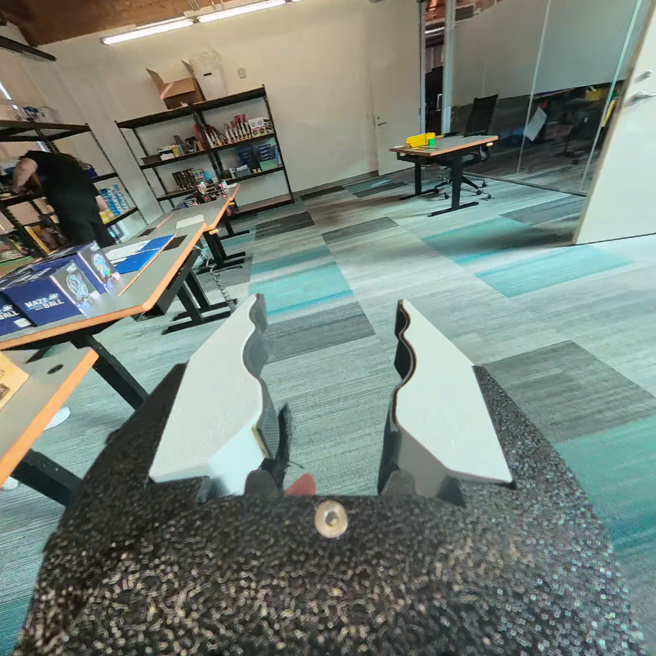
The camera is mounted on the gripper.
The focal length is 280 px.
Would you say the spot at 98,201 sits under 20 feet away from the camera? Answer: Yes
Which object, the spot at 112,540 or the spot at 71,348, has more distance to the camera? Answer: The spot at 71,348
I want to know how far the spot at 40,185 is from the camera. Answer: ~8.6 feet
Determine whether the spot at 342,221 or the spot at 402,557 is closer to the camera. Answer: The spot at 402,557
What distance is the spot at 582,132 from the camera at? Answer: ~11.8 feet
